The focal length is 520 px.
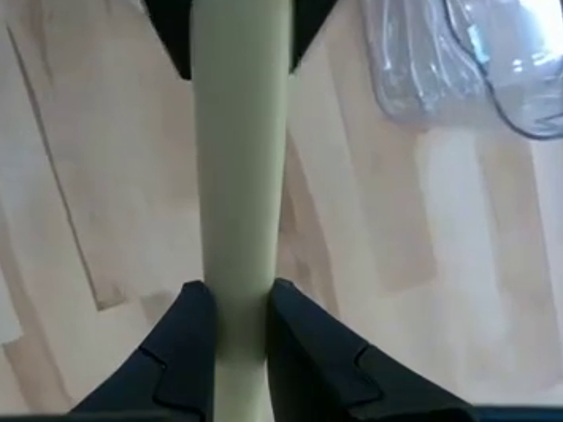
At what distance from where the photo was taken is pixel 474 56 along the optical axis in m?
0.36

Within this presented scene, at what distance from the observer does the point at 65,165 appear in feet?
0.90

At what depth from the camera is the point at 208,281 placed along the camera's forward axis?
0.10m

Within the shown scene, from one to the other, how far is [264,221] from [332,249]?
239 millimetres

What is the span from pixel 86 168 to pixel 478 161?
25.4 cm

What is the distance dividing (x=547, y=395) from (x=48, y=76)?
40.9 cm

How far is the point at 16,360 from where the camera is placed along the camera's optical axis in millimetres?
275

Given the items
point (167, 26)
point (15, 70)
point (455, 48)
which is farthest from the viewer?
point (455, 48)

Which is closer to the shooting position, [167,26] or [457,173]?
[167,26]

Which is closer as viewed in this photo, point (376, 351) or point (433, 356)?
point (376, 351)

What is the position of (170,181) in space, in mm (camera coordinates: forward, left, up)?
(297, 65, 17)

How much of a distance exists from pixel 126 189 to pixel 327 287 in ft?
0.47

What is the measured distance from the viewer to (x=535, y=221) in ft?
1.28

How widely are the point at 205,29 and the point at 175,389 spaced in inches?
2.59

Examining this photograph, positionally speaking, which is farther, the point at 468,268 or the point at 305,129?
the point at 468,268

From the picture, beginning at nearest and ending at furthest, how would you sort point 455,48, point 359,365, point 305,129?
point 359,365 < point 305,129 < point 455,48

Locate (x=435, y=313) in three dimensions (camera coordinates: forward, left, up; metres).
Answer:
(0.370, -0.102, -0.070)

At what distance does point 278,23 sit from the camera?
0.323 ft

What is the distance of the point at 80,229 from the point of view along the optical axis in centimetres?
28.1

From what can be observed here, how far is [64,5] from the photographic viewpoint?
0.876ft

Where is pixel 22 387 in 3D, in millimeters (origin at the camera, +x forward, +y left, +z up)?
(278, 149, -103)

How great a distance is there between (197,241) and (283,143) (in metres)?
0.21

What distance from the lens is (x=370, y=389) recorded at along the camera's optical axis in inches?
2.62
